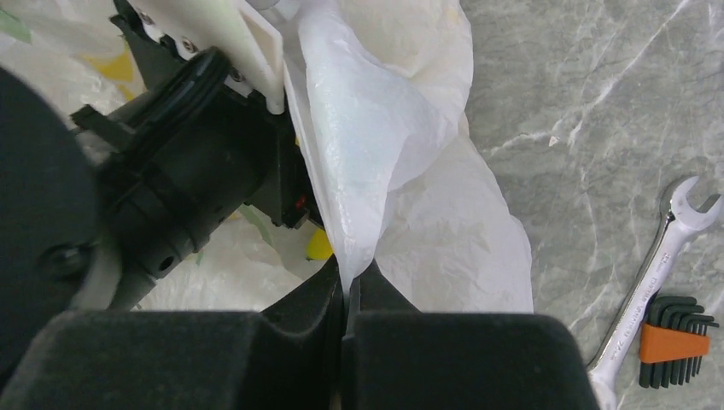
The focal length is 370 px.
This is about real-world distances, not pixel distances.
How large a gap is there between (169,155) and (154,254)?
0.034m

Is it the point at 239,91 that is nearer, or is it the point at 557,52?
the point at 239,91

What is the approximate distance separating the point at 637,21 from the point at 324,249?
305 millimetres

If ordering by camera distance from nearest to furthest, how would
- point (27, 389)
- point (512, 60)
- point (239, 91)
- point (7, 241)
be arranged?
point (27, 389)
point (7, 241)
point (239, 91)
point (512, 60)

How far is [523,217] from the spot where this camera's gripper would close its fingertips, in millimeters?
196

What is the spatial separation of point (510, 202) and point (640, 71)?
0.147 metres

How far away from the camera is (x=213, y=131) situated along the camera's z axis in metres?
0.134

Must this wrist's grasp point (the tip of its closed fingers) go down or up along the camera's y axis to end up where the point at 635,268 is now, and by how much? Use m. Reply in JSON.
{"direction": "down", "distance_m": 0.035}

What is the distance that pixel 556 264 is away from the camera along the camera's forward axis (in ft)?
0.979

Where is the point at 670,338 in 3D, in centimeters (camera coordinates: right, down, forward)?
(24.1, 10.8, 29.3)

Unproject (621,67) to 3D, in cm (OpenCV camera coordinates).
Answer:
(20.1, -10.8, 29.1)

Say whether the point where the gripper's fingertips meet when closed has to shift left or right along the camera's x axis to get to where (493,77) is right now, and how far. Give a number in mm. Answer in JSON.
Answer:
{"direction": "right", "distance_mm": 104}

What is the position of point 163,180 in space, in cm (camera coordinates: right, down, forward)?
(-6.9, -0.8, 12.3)

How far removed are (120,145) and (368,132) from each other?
79mm

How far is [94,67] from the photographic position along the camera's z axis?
0.285 metres

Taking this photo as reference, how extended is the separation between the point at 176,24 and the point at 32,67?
0.260 meters

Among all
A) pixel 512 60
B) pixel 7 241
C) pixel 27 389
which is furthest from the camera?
pixel 512 60

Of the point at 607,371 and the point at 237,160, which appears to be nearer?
the point at 237,160

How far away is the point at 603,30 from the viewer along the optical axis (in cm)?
28.9

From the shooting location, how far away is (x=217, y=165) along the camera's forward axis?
136 millimetres

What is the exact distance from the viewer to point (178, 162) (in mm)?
127

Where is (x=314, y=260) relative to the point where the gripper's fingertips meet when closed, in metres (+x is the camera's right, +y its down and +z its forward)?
(-0.037, 0.026, 0.142)

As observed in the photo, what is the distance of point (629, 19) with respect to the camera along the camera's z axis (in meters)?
0.289

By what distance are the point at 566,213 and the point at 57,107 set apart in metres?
0.411

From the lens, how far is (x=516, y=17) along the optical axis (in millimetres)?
287

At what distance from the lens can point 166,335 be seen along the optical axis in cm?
3.2

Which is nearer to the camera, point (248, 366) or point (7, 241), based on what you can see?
point (248, 366)
